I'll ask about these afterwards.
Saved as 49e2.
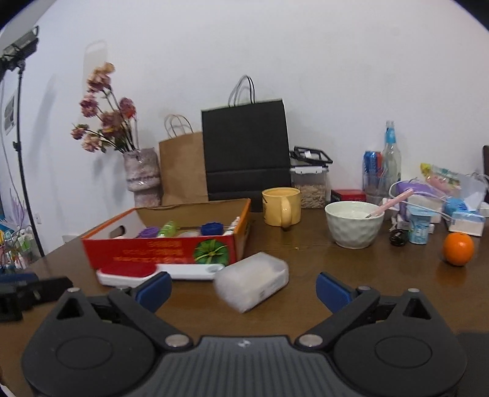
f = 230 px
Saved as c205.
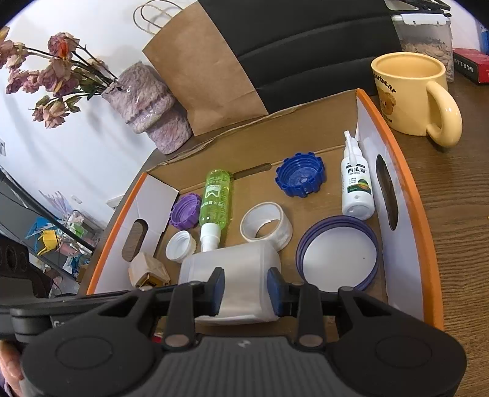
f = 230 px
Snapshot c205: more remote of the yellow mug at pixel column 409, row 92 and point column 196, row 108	Point column 196, row 108
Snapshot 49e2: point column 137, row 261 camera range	36 centimeters
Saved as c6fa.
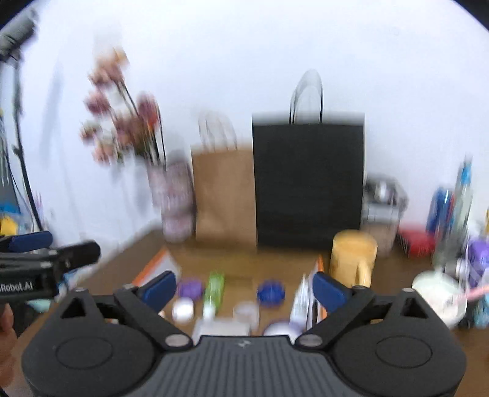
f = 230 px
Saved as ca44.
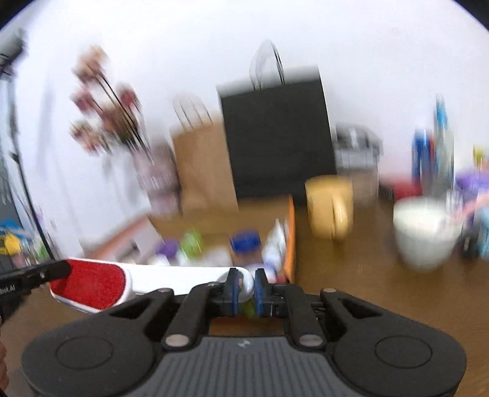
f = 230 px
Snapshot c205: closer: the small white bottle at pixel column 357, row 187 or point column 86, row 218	The small white bottle at pixel column 357, row 187
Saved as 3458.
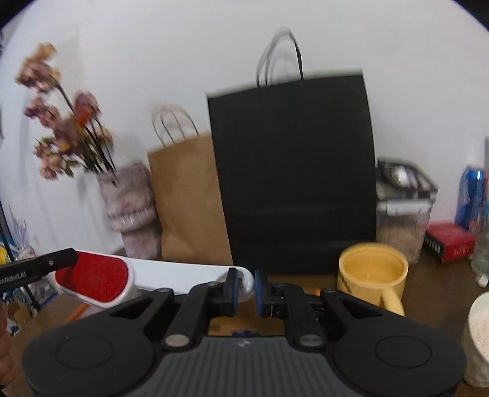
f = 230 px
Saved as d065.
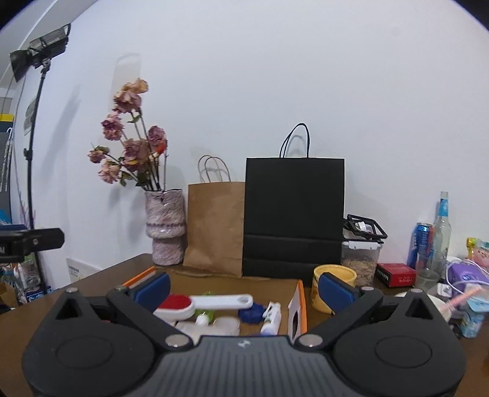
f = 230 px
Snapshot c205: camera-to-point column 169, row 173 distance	34 centimeters
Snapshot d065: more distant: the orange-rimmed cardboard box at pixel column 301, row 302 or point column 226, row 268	Point column 226, row 268
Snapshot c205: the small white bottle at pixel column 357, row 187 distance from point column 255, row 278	11 centimeters
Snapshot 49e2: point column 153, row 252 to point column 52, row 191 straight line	133 centimeters
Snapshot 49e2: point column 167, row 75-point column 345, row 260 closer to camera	Point column 345, row 260
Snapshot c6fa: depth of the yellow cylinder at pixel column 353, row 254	41 centimeters
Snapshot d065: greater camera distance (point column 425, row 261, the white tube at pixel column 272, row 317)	Point column 425, row 261
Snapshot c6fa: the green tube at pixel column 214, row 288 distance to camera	42 centimeters
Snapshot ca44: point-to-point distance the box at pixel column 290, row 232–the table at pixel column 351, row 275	11 centimeters
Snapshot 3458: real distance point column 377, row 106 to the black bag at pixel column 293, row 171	23 centimeters
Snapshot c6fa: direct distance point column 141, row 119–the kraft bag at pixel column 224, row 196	30 centimeters
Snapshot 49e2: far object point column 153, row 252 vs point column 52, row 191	Point column 52, row 191
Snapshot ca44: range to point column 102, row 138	58 centimeters
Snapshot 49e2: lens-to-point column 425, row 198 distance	38 centimeters
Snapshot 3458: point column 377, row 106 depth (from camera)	34 centimeters
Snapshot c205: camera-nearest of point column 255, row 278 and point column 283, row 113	Point column 255, row 278
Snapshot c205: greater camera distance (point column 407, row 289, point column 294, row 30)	Point column 294, row 30
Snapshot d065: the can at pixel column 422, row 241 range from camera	50 centimeters
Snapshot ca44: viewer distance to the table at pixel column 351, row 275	29 centimeters
